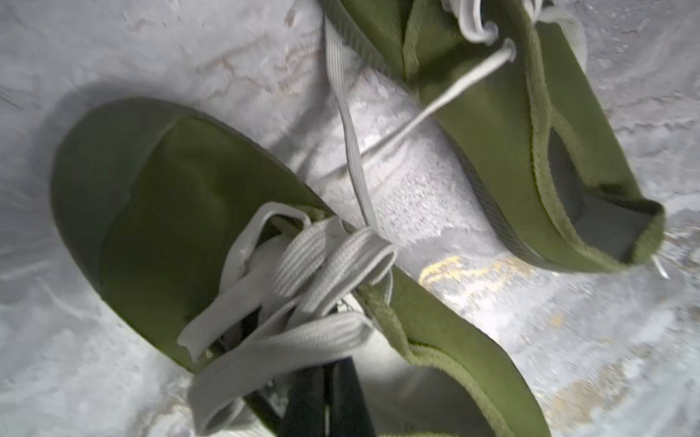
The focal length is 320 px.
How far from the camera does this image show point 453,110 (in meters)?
0.156

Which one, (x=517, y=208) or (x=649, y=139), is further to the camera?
(x=649, y=139)

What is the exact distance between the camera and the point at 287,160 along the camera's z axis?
0.185 m

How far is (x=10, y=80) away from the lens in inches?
6.13

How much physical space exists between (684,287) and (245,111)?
1.027 ft

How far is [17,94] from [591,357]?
373mm

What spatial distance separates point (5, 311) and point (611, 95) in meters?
0.386

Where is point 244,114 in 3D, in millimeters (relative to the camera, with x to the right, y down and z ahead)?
(-62, -57, 179)

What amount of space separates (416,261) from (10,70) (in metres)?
0.248

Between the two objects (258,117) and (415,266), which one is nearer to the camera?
(258,117)

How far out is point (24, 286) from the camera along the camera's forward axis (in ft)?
0.536

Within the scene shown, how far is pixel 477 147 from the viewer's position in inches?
6.24

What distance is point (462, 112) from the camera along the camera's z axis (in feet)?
0.503

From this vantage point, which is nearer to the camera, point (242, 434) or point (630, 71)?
point (242, 434)

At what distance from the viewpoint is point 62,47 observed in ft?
0.522

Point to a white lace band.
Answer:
(300, 342)

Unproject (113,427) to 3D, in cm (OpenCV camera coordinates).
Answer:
(-12.8, 10.5, 17.6)

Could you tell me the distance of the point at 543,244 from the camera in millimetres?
165
